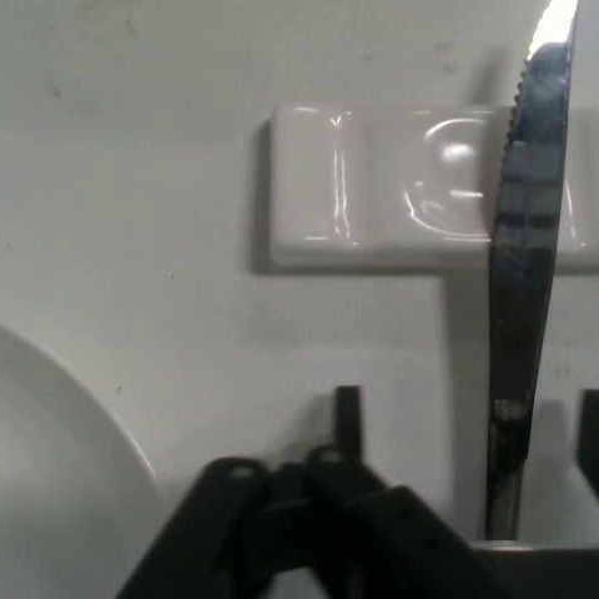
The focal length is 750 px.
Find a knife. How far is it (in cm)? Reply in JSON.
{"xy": [521, 237], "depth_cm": 18.7}
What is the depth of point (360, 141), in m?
0.189
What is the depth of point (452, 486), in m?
0.196
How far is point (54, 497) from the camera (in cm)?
18.3
